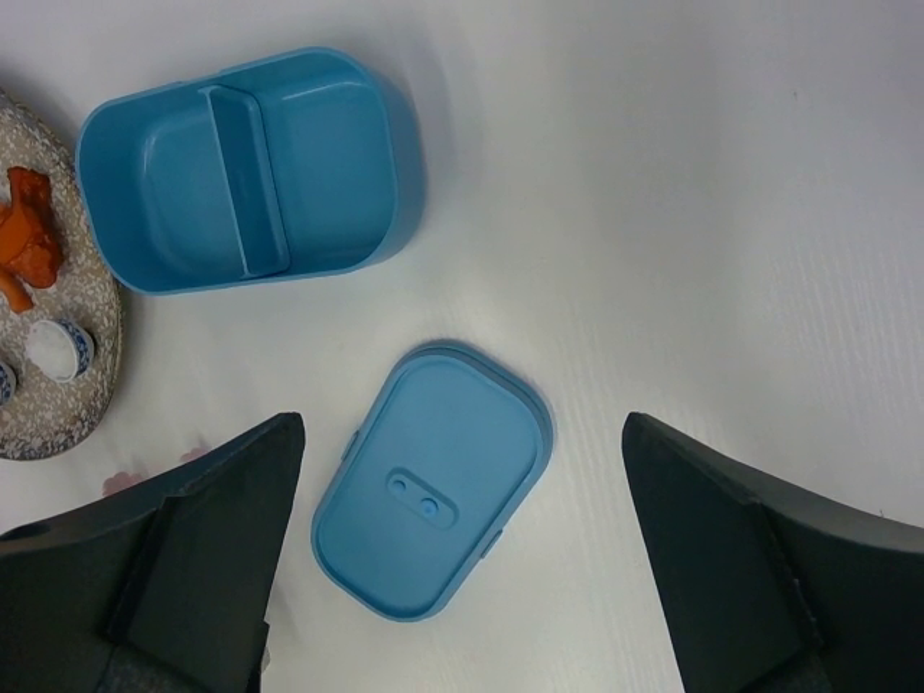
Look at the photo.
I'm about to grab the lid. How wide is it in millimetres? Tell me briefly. 101 mm wide.
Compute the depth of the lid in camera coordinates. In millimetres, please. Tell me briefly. The lid sits about 314 mm away.
